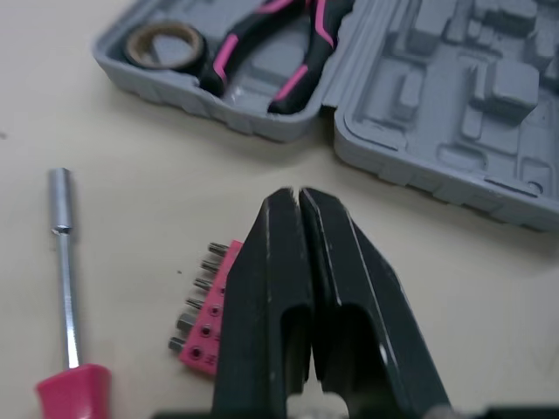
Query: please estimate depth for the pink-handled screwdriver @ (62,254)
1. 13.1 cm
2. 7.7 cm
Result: 1.
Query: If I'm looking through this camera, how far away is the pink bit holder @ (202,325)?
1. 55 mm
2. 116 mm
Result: 2.
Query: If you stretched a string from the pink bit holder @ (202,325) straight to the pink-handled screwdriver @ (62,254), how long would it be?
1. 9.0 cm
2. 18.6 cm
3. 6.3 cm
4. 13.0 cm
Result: 3.
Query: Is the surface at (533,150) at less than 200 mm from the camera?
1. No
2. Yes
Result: 2.
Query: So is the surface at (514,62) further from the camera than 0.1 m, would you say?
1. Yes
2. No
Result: 1.
